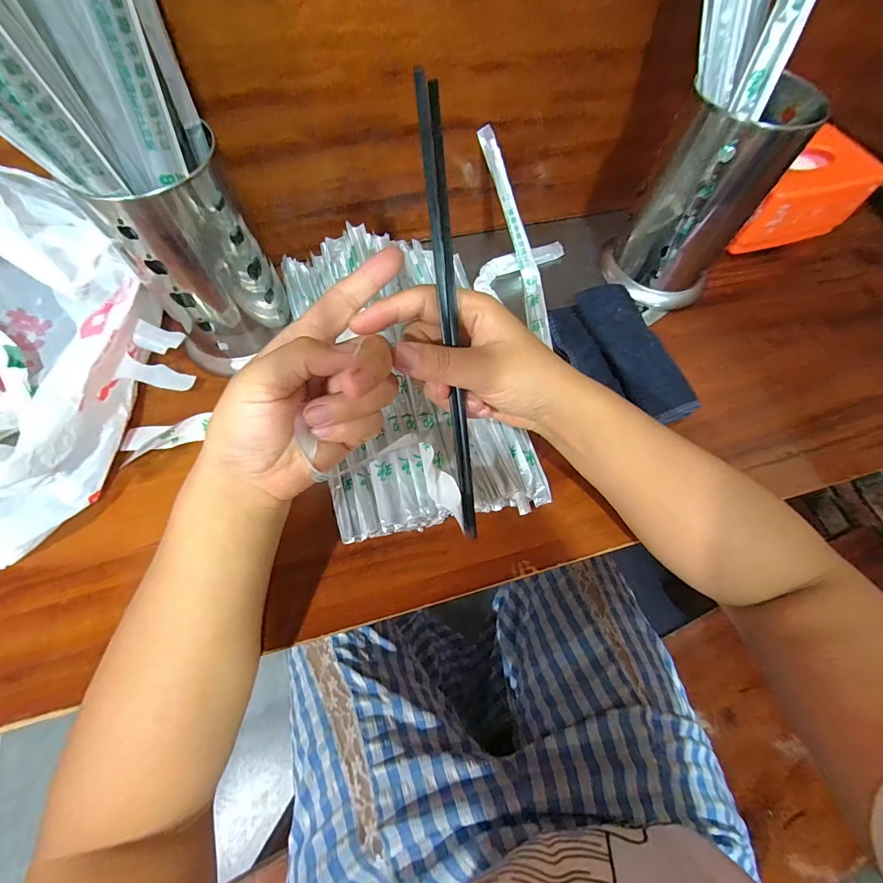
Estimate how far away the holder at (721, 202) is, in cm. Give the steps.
Endpoints: (797, 75), (632, 298)
Actual size ≈ 26.7 cm
Size in pixels = √((797 − 632)² + (298 − 75)²) = 277 px
Focal length ≈ 390 px
Distance = focal length × actual size / size in pixels = 390 × 26.7 / 277 = 37.6 cm
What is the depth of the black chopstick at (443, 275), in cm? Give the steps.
Endpoints: (425, 78), (472, 538)
Actual size ≈ 28.2 cm
Size in pixels = √((472 − 425)² + (538 − 78)²) = 462 px
Distance = focal length × actual size / size in pixels = 390 × 28.2 / 462 = 23.8 cm
